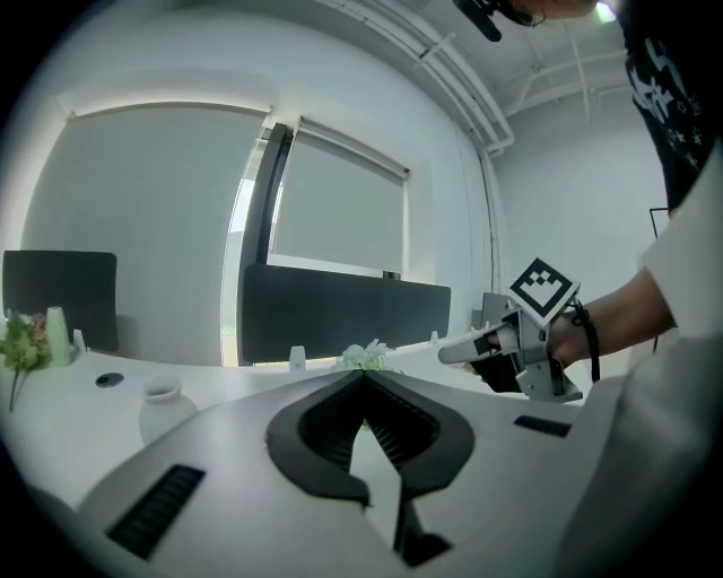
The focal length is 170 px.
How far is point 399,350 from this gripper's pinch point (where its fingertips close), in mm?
525

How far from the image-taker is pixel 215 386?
248mm

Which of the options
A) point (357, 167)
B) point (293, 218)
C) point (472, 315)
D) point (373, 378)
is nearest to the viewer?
point (373, 378)

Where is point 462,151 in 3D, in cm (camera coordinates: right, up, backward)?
(90.7, 120.8, -112.9)

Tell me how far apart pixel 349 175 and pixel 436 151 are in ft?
2.165

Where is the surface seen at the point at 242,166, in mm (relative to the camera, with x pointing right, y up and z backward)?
(-420, 437, -461)

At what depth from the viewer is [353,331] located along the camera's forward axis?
0.474 meters

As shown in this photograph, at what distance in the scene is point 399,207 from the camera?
924 millimetres

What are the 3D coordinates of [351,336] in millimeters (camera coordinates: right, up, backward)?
(-22, -139, -473)

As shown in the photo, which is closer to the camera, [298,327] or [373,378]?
[373,378]

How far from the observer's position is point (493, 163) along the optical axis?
143.3cm

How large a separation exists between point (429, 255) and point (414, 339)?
44.3 cm

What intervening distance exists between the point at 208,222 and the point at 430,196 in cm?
99.6

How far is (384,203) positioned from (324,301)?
695 mm

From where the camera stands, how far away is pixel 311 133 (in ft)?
2.019

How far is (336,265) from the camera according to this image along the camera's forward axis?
74.6cm

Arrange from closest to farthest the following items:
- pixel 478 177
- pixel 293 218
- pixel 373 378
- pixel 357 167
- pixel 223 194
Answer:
1. pixel 373 378
2. pixel 223 194
3. pixel 293 218
4. pixel 357 167
5. pixel 478 177

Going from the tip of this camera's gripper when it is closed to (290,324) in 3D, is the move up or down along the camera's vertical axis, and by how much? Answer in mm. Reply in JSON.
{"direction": "down", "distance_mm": 34}

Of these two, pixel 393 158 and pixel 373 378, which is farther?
pixel 393 158

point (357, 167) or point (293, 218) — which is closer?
point (293, 218)

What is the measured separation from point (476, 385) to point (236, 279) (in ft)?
2.680

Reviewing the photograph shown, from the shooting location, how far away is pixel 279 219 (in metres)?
0.591

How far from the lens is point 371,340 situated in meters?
0.506

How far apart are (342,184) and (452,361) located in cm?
81.6

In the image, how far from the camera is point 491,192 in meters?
1.319

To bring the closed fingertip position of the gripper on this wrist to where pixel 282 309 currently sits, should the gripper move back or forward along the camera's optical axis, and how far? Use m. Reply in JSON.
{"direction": "forward", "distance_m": 0.269}

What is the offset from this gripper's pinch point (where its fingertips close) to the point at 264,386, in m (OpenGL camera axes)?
(-0.202, -0.148, -0.184)
